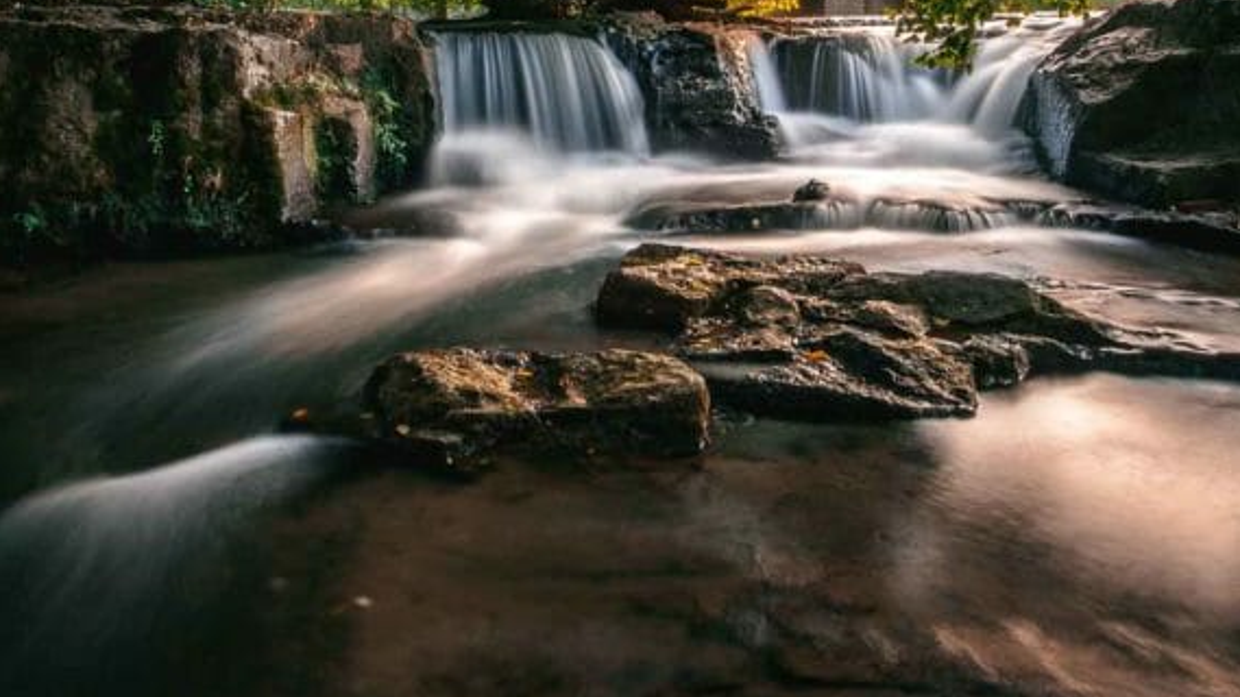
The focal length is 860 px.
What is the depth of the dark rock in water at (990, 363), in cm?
402.0
